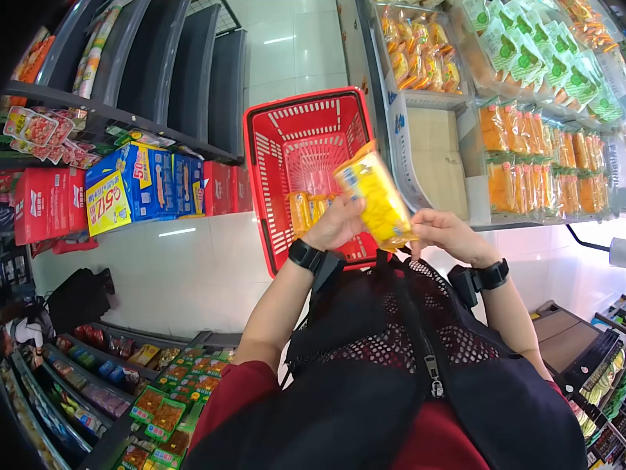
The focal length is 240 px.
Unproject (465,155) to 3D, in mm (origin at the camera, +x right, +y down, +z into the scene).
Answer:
(383, -210, 500)

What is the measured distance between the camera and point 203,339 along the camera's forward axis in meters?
1.466

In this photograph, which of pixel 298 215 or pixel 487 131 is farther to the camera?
pixel 298 215

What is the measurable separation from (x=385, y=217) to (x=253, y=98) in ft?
5.041

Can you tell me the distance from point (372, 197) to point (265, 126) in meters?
0.535

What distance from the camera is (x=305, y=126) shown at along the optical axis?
2.302 ft

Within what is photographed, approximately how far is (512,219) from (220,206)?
3.530ft

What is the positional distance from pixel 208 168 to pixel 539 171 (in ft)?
3.764

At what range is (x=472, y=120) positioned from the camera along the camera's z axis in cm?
42.7

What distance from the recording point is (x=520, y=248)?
1.326m

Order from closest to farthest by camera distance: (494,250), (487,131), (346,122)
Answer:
(494,250) < (487,131) < (346,122)

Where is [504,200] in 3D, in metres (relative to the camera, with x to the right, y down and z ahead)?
(0.416, -0.081, 0.400)

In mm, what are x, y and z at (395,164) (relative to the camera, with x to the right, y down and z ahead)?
(205, -180, 561)

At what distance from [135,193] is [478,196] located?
0.908 metres

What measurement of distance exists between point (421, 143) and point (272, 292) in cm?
48.4

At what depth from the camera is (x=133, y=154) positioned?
0.532 m

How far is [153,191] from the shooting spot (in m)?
0.627

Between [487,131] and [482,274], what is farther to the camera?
[487,131]

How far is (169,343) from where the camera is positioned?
1.476 m

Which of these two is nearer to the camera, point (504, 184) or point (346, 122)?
point (504, 184)

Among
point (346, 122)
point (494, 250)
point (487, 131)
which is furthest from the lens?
point (346, 122)

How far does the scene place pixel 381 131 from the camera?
21.90 inches

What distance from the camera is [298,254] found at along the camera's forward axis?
0.375 meters
